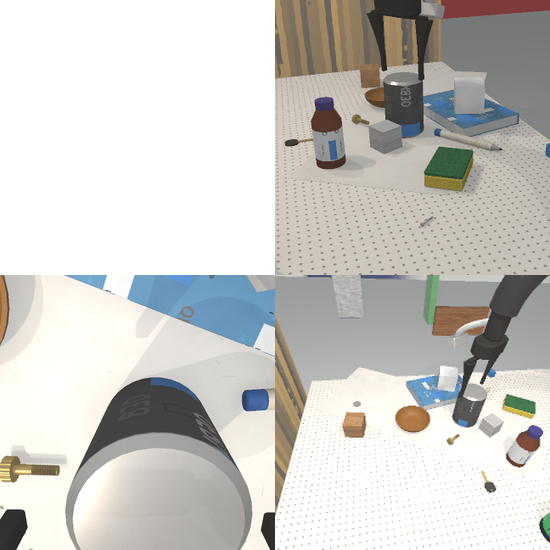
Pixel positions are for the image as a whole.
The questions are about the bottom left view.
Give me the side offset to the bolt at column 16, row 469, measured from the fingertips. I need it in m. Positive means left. +0.094
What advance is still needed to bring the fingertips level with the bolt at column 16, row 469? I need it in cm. 9.8
